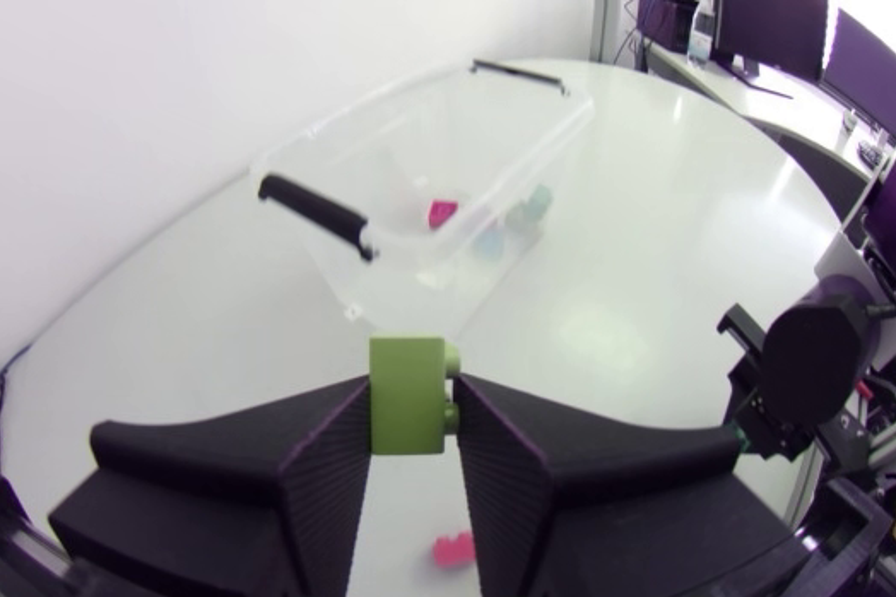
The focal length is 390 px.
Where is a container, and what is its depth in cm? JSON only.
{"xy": [452, 146], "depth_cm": 46.9}
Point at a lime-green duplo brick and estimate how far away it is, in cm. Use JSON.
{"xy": [414, 360], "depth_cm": 10.0}
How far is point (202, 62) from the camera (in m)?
0.452
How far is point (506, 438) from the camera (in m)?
0.060
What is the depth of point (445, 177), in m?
0.488
